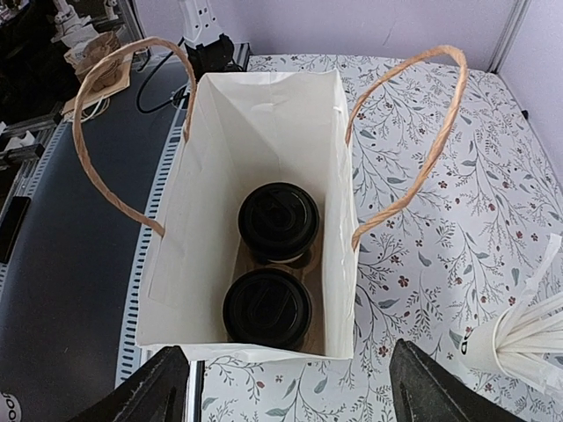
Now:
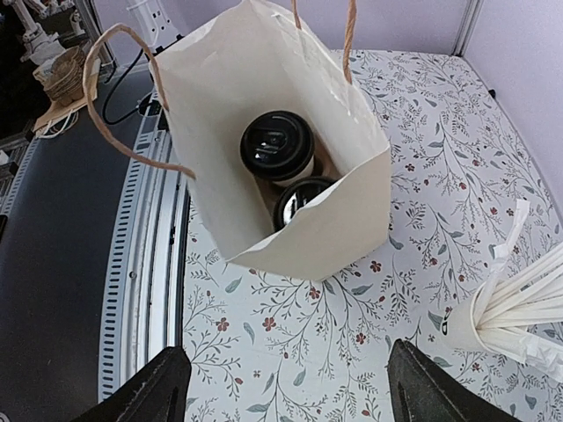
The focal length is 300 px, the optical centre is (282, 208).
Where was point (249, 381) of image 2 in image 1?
[270, 386]
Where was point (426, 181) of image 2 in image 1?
[457, 200]
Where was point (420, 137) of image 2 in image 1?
[454, 154]
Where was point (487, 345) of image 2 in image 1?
[505, 368]
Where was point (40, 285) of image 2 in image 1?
[61, 271]
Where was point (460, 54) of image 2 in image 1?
[496, 71]
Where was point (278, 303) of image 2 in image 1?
hidden
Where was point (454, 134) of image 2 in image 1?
[486, 154]
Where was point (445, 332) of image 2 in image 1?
[464, 352]
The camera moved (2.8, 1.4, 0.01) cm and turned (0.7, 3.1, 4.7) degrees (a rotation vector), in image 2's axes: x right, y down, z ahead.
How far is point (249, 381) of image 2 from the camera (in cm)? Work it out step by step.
Same point in image 1: (270, 386)
Lens distortion: too large to triangulate
Estimated depth ≈ 33.9 cm
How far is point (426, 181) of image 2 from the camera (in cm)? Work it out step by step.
Same point in image 1: (457, 200)
Lens distortion: too large to triangulate
Estimated depth ≈ 47.7 cm
